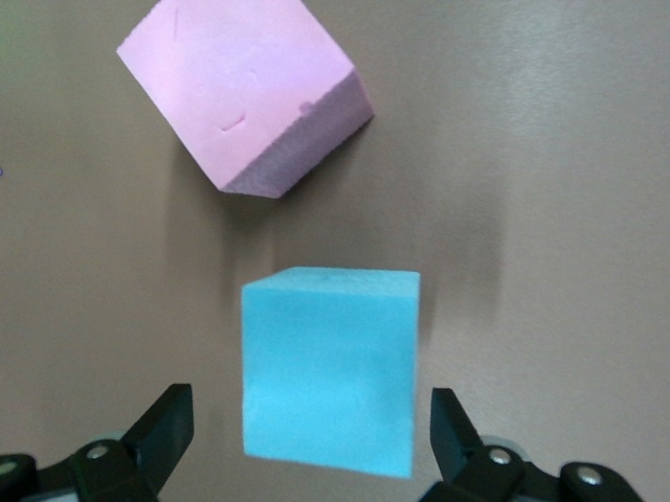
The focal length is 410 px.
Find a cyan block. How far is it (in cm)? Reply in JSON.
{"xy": [329, 334], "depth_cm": 13.1}
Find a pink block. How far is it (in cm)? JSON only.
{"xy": [257, 89], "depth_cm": 12.4}
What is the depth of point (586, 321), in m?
0.17
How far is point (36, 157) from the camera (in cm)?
21.6
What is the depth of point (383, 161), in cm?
18.0
